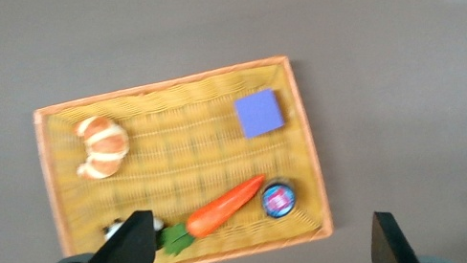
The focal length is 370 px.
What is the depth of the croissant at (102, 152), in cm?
58.8
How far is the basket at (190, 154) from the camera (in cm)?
55.6
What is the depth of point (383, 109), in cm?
63.6
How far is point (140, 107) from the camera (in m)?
0.606
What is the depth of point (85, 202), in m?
0.596
